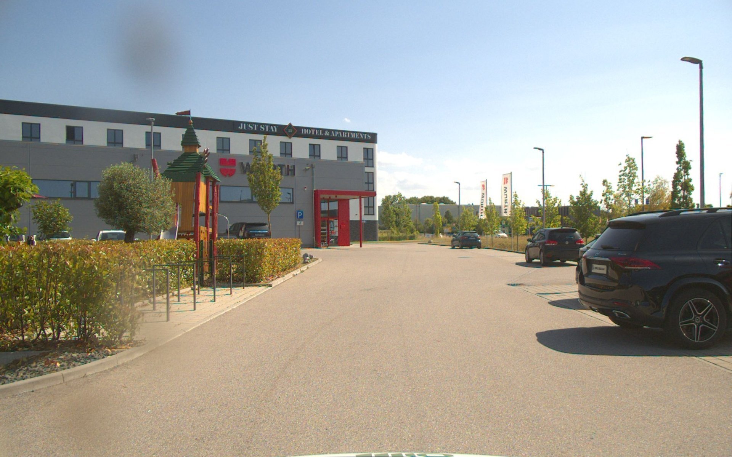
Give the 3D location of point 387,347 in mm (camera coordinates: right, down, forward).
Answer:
(204, 1487, 7820)

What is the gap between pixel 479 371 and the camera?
6.46 m

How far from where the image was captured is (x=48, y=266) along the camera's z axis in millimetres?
7427

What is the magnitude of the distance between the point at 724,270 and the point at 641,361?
2.00 metres

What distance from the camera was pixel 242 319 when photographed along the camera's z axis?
33.1ft

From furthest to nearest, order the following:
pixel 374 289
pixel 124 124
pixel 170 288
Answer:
1. pixel 124 124
2. pixel 374 289
3. pixel 170 288

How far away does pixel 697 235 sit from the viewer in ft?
26.9

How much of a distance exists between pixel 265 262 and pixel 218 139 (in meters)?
61.7

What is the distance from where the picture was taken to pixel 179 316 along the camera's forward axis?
10.2 m

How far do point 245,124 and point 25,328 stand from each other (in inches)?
2813

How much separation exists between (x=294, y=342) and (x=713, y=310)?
5.52 m

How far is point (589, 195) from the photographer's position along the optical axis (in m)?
40.5

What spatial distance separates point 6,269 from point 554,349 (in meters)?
6.63

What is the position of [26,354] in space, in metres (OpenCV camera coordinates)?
(-3.94, 1.41, 7.03)

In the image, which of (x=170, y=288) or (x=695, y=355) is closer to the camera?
(x=695, y=355)

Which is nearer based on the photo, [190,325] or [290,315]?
[190,325]

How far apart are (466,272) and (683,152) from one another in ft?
102

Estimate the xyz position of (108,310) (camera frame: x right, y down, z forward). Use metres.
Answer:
(-3.09, 0.95, 7.22)

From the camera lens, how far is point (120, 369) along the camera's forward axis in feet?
21.1

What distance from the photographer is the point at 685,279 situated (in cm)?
793

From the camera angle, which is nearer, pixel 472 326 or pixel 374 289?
pixel 472 326

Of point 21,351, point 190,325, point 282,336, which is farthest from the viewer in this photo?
point 190,325

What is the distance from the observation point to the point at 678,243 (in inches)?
321
